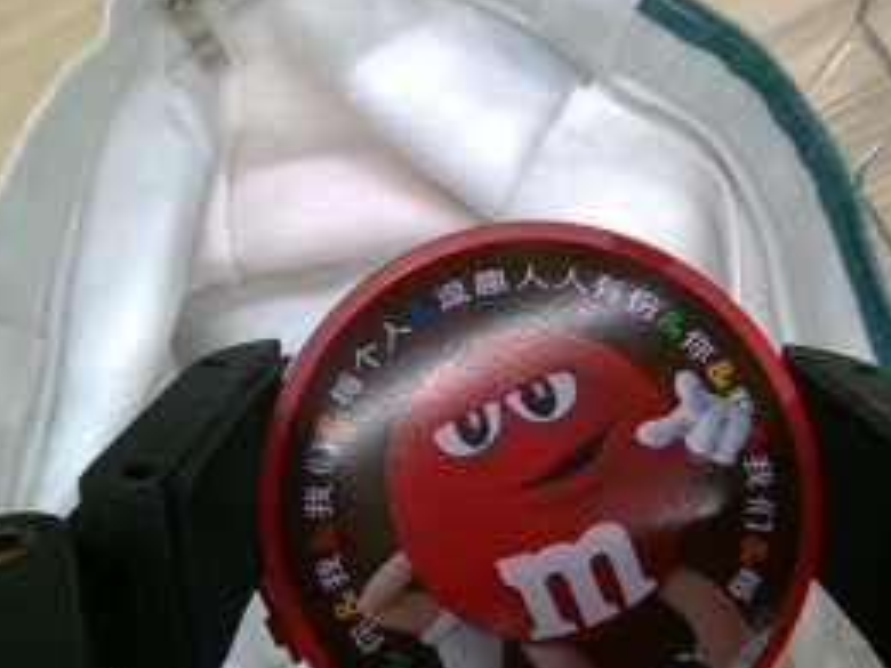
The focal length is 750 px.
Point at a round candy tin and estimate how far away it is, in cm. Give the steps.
Location: (543, 477)
Edges: (262, 503), (817, 503)
Size in pixels = 817 - 262 = 555 px
Actual size: about 5.7 cm
Distance from the camera = focal length * actual size / size in pixels = 750 * 5.7 / 555 = 7.7 cm
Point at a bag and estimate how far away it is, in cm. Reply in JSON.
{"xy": [289, 128], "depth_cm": 25.3}
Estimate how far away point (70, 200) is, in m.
0.199
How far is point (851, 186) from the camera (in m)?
0.172
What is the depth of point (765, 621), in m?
0.073
